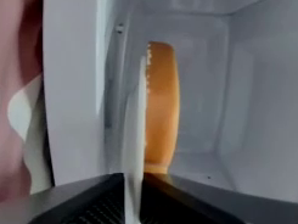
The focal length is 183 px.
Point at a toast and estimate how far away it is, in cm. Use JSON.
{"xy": [163, 101], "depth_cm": 11.2}
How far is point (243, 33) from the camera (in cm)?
25.7
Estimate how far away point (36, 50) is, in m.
0.102
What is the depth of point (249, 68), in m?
0.246
